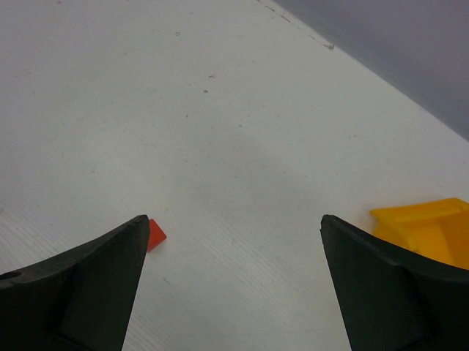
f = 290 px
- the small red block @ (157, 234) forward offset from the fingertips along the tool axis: 8 centimeters
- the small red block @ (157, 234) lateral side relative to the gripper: Left
